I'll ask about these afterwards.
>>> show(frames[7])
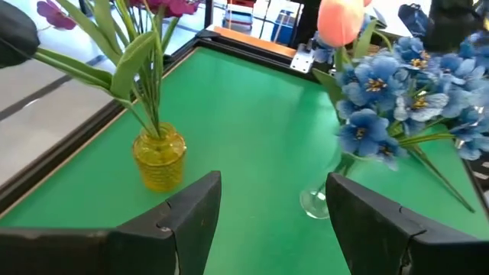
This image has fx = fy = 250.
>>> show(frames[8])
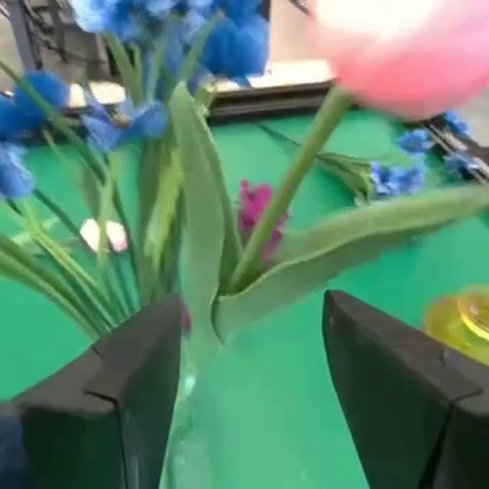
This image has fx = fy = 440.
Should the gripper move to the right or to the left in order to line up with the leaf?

right

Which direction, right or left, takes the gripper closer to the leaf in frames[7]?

left

